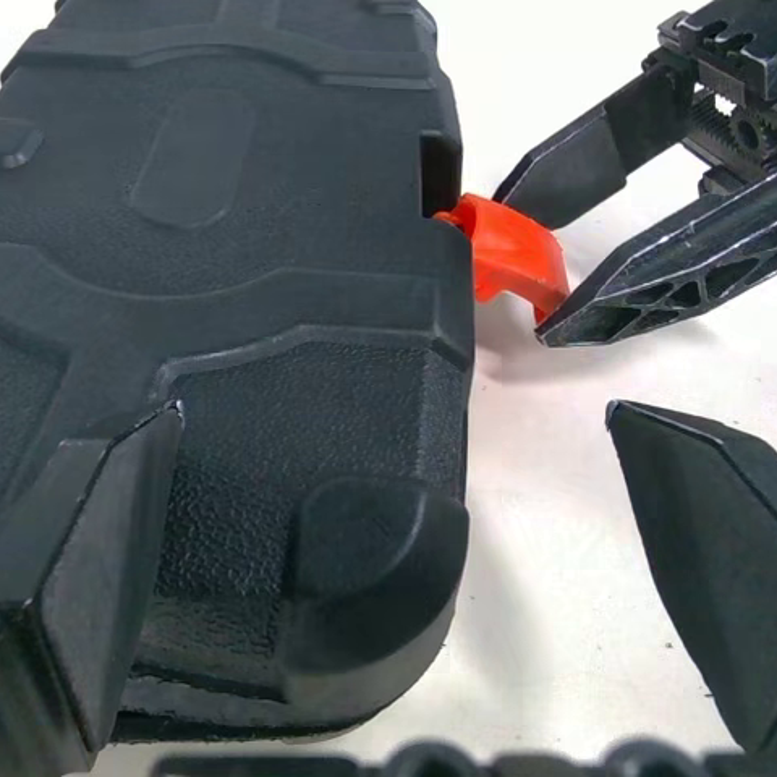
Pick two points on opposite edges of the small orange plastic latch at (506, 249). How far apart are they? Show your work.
Real size ≈ 3.9 cm
Edges: (482, 197), (541, 321)
Size in pixels = √((541 − 482)² + (321 − 197)²) = 137 px
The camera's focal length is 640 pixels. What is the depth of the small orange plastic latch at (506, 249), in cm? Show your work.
Depth = focal length × real size ÷ size in pixels = 640 × 3.9 ÷ 137 = 18.2 cm
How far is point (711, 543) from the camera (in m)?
0.078
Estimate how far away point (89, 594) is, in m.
0.066
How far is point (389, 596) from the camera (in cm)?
9.4
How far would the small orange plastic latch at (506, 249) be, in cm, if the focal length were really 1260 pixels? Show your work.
Depth = focal length × real size ÷ size in pixels = 1260 × 3.9 ÷ 137 = 35.9 cm
